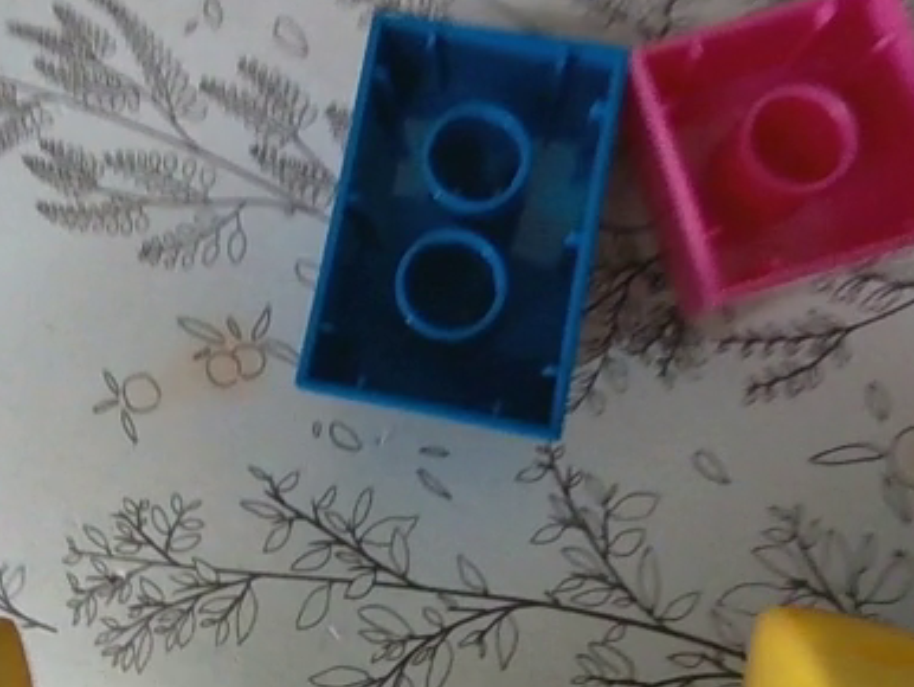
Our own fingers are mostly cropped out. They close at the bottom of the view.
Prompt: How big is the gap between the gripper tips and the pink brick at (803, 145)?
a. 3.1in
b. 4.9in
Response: a

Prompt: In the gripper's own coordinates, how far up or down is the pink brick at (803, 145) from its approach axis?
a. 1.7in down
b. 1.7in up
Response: b

